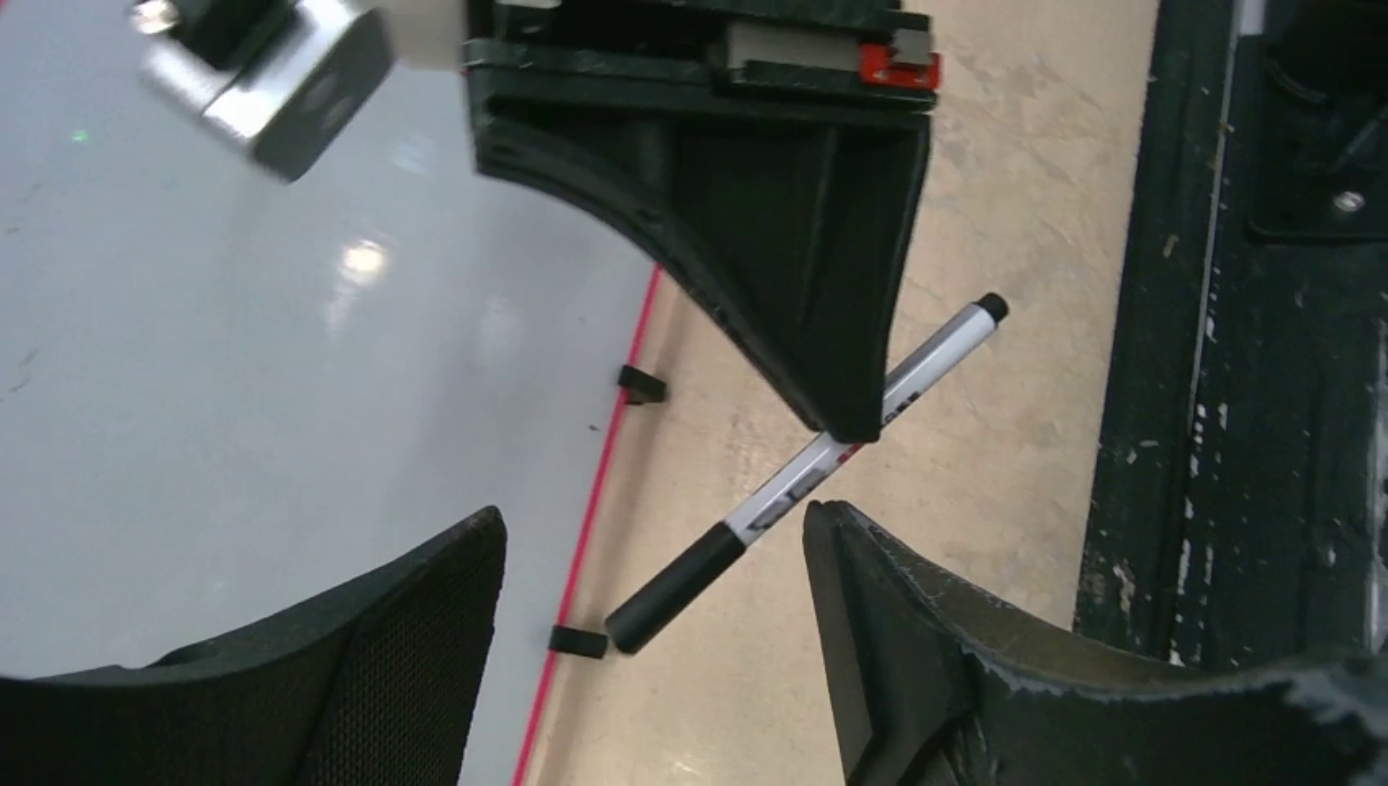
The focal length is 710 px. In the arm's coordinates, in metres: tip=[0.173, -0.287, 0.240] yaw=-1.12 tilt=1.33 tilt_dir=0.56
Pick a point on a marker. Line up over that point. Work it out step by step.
Marker: at (786, 483)
Spot straight below the gripper: (733, 556)
Error right in the picture ≈ 0.015 m
Error up in the picture ≈ 0.019 m
Picture right, in the arm's axes = (cos(yaw), sin(yaw)) = (cos(-1.12), sin(-1.12)) = (0.436, -0.900)
Picture up, in the arm's axes = (-sin(yaw), cos(yaw)) = (0.900, 0.436)
Move = error right · picture right + error up · picture up = 0.015 · (0.436, -0.900) + 0.019 · (0.900, 0.436) = (0.024, -0.005) m
Target = tip + move = (0.173, -0.287) + (0.024, -0.005) = (0.197, -0.292) m
Distance to move = √(0.024² + (-0.005)²) = 0.025 m
Lined up before the move (within 0.02 m)? 0.025 ≥ 0.02, so no
